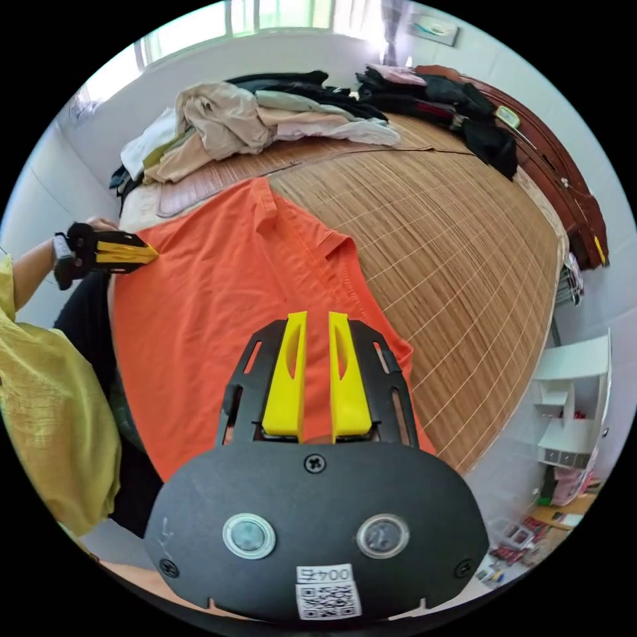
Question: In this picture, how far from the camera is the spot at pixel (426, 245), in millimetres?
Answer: 301 millimetres

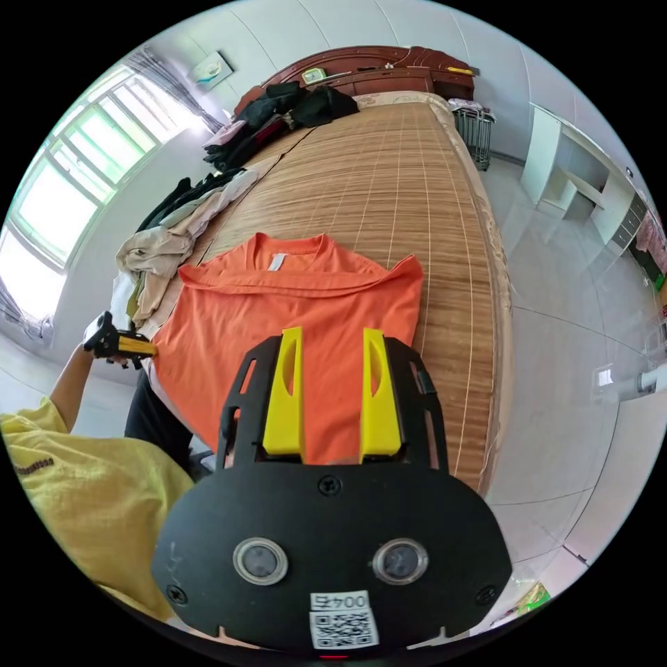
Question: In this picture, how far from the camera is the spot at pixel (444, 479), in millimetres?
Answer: 43 millimetres

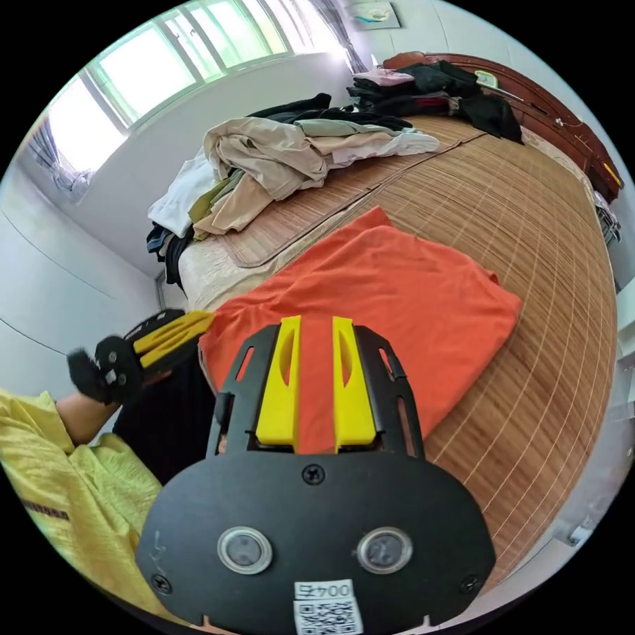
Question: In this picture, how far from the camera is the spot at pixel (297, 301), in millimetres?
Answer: 271 millimetres

